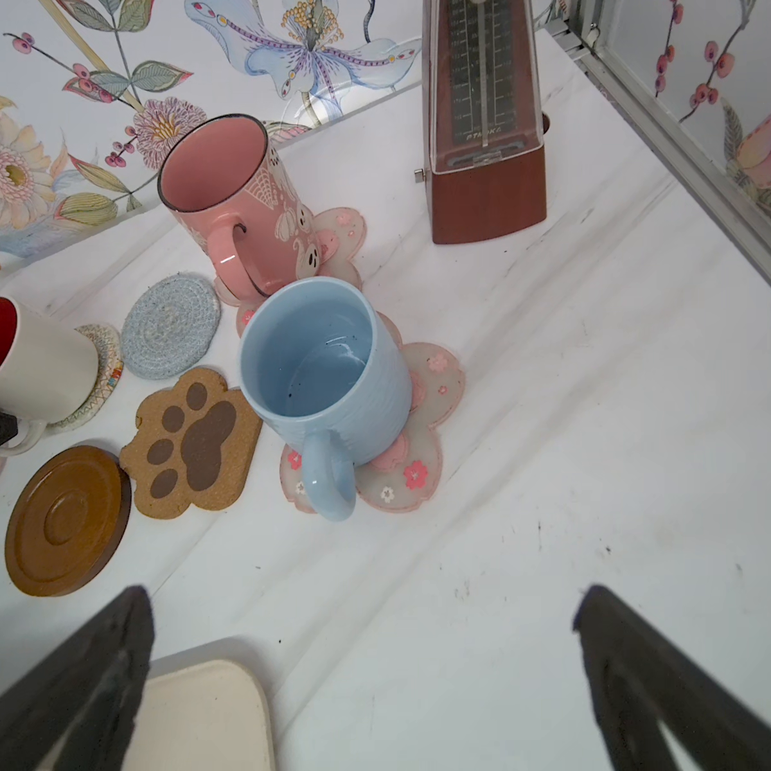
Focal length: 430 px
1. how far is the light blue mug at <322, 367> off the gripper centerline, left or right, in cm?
Left by 2.6 centimeters.
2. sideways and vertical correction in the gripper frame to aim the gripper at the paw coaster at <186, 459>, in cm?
Left by 13.5 centimeters, then down by 13.0 centimeters.
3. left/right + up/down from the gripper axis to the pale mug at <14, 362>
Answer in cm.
Left by 26.1 centimeters, then down by 6.0 centimeters.
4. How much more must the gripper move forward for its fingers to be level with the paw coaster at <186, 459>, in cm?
21.5 centimeters.
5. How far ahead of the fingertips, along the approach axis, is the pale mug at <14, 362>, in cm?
23.7 centimeters.
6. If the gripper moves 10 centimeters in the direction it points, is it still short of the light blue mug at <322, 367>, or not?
Yes.
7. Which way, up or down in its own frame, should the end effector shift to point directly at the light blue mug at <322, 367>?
Down.
